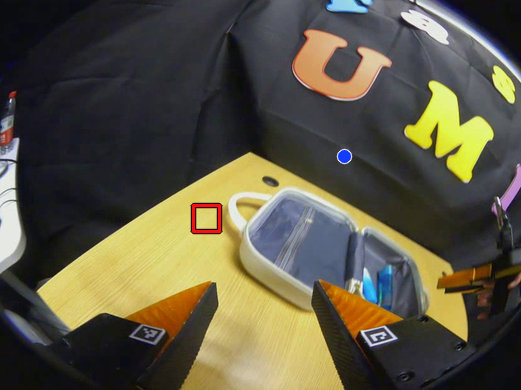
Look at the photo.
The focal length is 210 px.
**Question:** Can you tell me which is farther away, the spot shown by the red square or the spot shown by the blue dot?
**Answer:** That would be the spot shown by the blue dot.

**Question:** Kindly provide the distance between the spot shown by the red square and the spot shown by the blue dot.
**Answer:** ~0.475 m

